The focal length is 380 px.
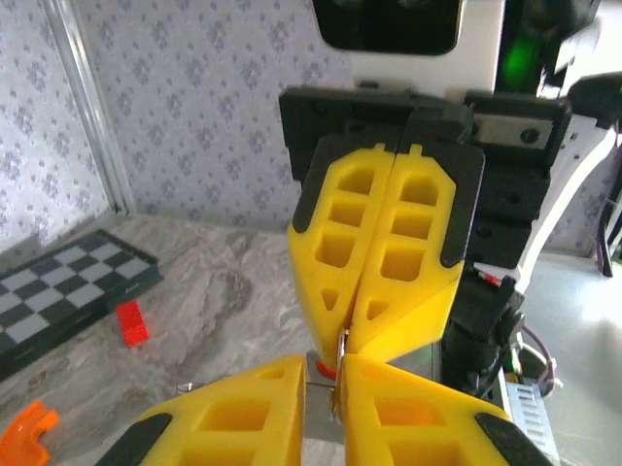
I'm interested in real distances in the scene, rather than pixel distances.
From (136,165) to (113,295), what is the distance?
1.340 ft

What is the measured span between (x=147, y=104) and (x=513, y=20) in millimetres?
762

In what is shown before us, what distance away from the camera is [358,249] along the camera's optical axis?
0.108 meters

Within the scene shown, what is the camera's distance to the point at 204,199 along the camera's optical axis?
34.73 inches

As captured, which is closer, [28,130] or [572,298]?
[572,298]

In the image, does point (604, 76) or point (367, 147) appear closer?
point (367, 147)

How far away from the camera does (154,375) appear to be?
491 millimetres

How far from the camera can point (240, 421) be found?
0.241ft

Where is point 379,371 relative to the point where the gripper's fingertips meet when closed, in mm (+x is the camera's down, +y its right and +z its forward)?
(-6, 12, -14)

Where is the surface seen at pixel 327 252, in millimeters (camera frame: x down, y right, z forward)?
(6, 3, 115)

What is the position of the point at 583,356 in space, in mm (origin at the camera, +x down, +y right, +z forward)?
(167, 364, 512)

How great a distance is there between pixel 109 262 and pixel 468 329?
55.8 centimetres

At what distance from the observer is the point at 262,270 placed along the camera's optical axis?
0.677 m

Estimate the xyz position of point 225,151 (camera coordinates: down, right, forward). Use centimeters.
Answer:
(-17.3, -19.0, 80.6)

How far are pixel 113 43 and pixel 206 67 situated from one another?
0.197 meters

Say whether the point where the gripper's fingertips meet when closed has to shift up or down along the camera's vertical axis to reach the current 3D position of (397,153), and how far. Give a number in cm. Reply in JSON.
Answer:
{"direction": "up", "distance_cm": 6.0}

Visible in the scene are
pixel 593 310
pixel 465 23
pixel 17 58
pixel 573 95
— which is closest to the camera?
pixel 465 23

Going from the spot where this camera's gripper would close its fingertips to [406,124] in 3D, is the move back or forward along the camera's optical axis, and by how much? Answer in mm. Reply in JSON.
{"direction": "forward", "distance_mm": 30}

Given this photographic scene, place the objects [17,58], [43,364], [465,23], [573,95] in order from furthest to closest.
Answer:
[17,58] > [43,364] > [573,95] > [465,23]

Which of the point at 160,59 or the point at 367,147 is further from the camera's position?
the point at 160,59

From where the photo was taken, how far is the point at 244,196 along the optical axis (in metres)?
0.852

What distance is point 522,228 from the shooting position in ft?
0.480

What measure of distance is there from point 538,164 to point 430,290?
0.243 ft

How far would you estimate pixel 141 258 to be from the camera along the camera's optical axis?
25.15 inches

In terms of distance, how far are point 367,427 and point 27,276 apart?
2.344ft

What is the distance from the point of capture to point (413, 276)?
0.356 ft

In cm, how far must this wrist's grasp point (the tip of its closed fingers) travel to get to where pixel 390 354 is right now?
2.4
